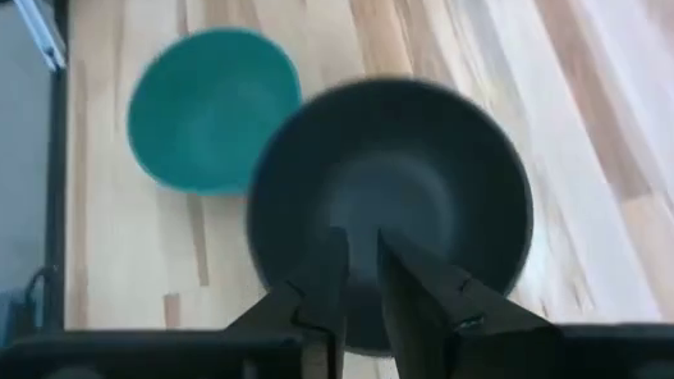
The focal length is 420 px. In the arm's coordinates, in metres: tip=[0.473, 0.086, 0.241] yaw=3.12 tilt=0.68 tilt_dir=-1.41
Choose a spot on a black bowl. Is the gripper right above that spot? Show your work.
Black bowl: pixel (389, 156)
Spot straight below the gripper: (377, 281)
Gap right in the picture ≈ 0.012 m
Gap up in the picture ≈ 0.074 m
Picture right, in the arm's axes = (cos(yaw), sin(yaw)) = (cos(3.12), sin(3.12)) = (-1.000, 0.022)
Picture up, in the arm's axes = (-sin(yaw), cos(yaw)) = (-0.022, -1.000)
Move = gap right × picture right + gap up × picture up = 0.012 × (-1.000, 0.022) + 0.074 × (-0.022, -1.000) = (-0.014, -0.074) m
New position = tip + move = (0.473, 0.086) + (-0.014, -0.074) = (0.459, 0.012) m
Distance to move = √((-0.014)² + (-0.074)²) = 0.075 m
Lined up (within 0.02 m)? 0.075 ≥ 0.02, so no
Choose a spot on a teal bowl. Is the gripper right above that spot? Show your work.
Teal bowl: pixel (215, 97)
Spot straight below the gripper: (377, 281)
Gap right in the picture ≈ -0.147 m
Gap up in the picture ≈ 0.168 m
Picture right, in the arm's axes = (cos(yaw), sin(yaw)) = (cos(3.12), sin(3.12)) = (-1.000, 0.022)
Picture up, in the arm's axes = (-sin(yaw), cos(yaw)) = (-0.022, -1.000)
Move = gap right × picture right + gap up × picture up = -0.147 × (-1.000, 0.022) + 0.168 × (-0.022, -1.000) = (0.143, -0.171) m
New position = tip + move = (0.473, 0.086) + (0.143, -0.171) = (0.616, -0.085) m
Distance to move = √(0.143² + (-0.171)²) = 0.223 m
Lined up (within 0.02 m)? 0.223 ≥ 0.02, so no
